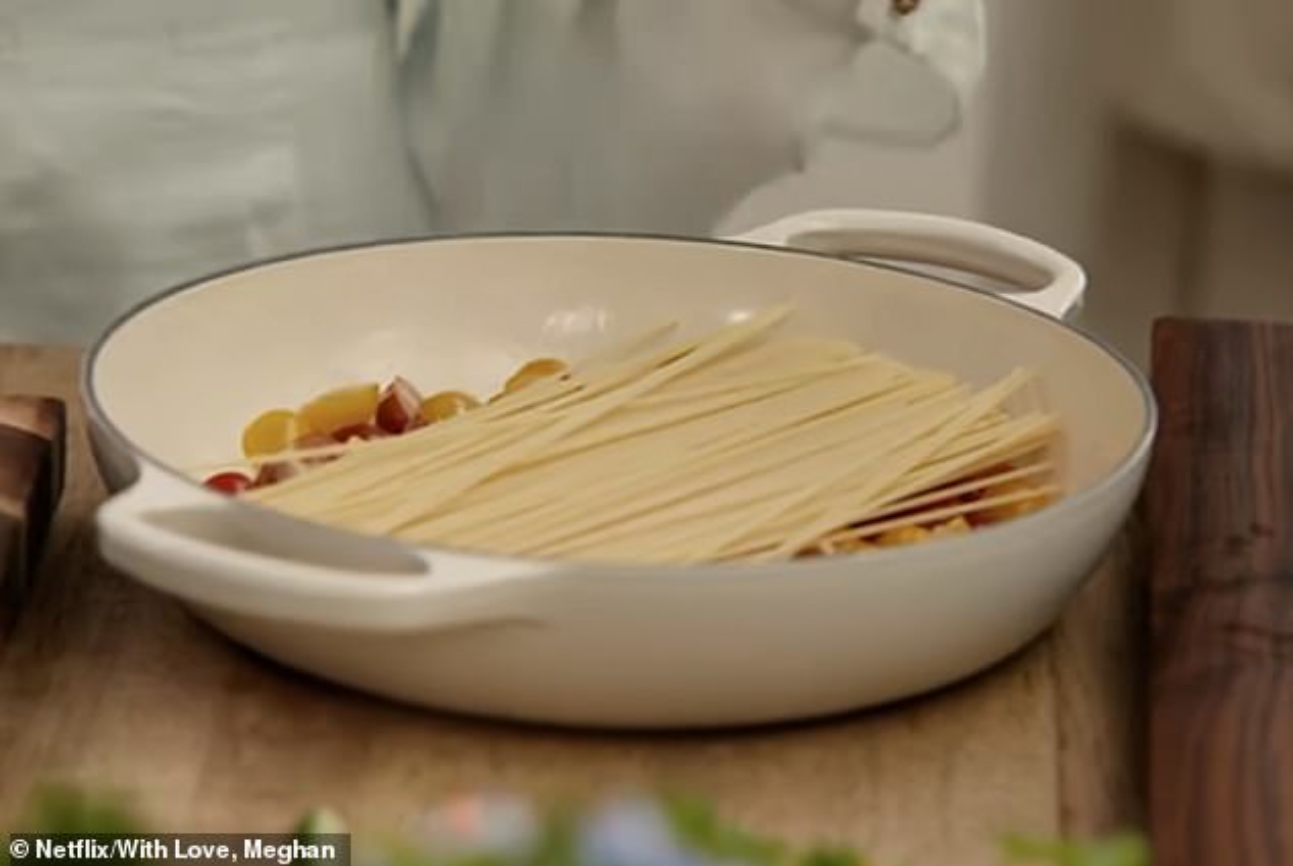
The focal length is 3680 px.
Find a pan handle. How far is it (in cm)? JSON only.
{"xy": [298, 563], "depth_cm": 99.9}
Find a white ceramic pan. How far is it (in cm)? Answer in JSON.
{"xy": [557, 604], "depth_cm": 98.1}
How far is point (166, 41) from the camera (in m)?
1.46
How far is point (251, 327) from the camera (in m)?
1.21
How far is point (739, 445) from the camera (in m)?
1.13
